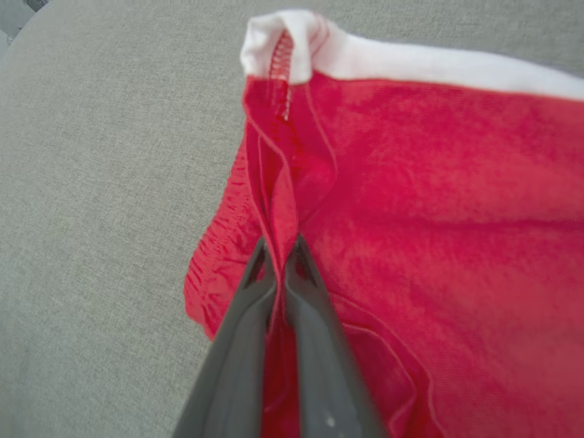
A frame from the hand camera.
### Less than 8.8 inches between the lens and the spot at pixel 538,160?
yes

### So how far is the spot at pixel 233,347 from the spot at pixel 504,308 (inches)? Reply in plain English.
The 3D distance between the spot at pixel 233,347 and the spot at pixel 504,308 comes to 4.5 inches.

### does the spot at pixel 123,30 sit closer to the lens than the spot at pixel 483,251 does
no

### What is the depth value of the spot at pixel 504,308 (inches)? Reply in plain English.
From where the picture was taken, the spot at pixel 504,308 is about 4.9 inches away.

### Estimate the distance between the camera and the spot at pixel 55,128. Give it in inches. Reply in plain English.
Relative to the camera, the spot at pixel 55,128 sits at a depth of 9.8 inches.

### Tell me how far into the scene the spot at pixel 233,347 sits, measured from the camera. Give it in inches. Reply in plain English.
The spot at pixel 233,347 has a depth from the camera of 2.5 inches.

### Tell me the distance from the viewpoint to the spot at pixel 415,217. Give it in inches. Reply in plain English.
The camera is separated from the spot at pixel 415,217 by 5.4 inches.

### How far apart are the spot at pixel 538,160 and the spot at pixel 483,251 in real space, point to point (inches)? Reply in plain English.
From the spot at pixel 538,160 to the spot at pixel 483,251 it is 1.7 inches.

